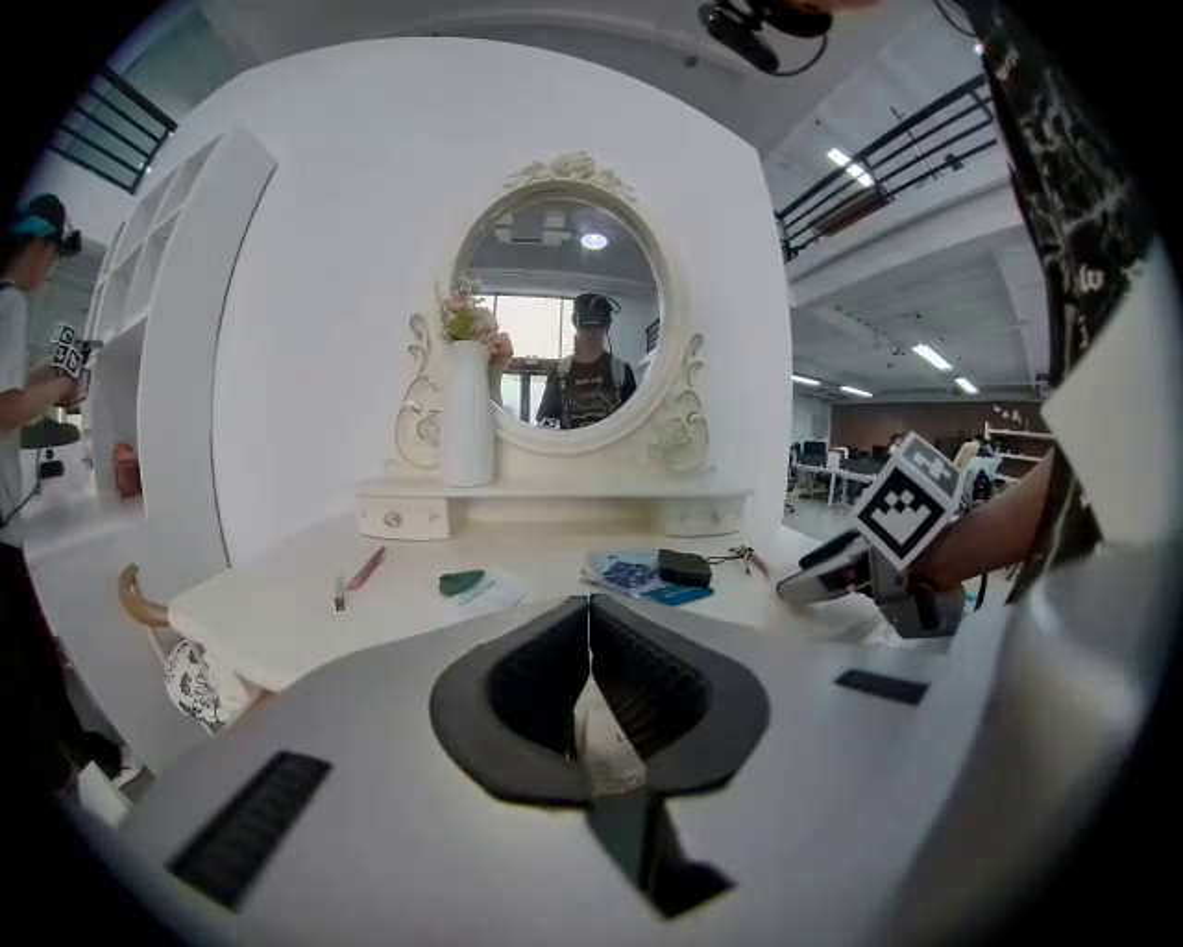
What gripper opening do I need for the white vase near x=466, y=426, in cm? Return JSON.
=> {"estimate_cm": 8.3}
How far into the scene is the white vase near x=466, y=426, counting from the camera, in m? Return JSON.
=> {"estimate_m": 0.428}
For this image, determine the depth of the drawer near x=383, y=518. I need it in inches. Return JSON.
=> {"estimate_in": 15.5}
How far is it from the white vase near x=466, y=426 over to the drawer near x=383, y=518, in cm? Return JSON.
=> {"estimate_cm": 20.8}
